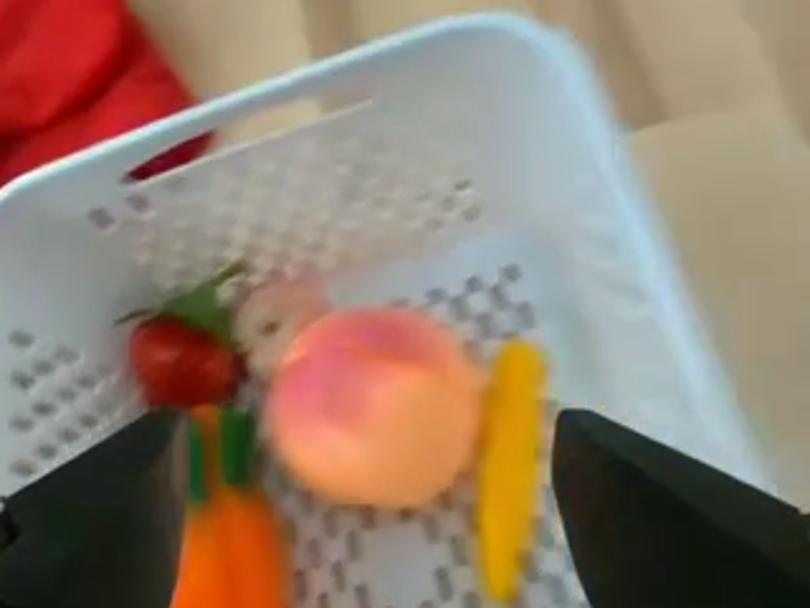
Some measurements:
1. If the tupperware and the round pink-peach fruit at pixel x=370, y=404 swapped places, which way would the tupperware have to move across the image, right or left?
Right
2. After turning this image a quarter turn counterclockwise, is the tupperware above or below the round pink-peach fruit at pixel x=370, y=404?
Below
